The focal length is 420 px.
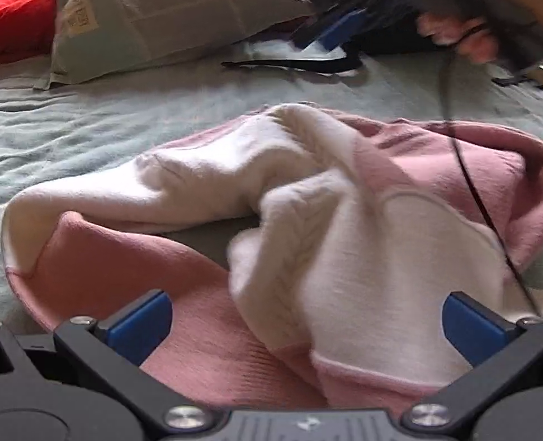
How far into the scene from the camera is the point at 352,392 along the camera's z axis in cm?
17.3

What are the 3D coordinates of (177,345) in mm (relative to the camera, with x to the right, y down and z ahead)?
(-56, 73, 232)

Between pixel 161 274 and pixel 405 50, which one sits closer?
pixel 161 274

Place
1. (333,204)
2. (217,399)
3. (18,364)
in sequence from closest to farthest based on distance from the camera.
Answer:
(18,364)
(217,399)
(333,204)

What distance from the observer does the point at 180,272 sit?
10.26 inches

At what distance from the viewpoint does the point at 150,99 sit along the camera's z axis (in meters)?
0.504

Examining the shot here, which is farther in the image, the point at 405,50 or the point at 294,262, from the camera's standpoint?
the point at 405,50

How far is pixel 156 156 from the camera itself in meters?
0.321

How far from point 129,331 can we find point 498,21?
0.282 m

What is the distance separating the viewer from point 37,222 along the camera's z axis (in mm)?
259

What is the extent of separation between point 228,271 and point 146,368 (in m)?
0.087

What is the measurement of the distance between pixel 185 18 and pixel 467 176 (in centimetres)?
50.5

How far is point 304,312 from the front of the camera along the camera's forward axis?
20.4cm

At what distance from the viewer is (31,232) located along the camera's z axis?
258 mm

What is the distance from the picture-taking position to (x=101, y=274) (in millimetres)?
248

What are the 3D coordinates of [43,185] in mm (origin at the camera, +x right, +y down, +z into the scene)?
(-169, -23, 274)

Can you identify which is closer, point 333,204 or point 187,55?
point 333,204

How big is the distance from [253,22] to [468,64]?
0.386 meters

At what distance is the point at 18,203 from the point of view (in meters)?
0.258

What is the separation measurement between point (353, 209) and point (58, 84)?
53.1 cm

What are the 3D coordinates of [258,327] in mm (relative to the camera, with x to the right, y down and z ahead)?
(-8, 59, 223)

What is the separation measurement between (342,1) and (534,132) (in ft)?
1.120

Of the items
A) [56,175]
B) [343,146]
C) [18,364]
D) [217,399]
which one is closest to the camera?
[18,364]
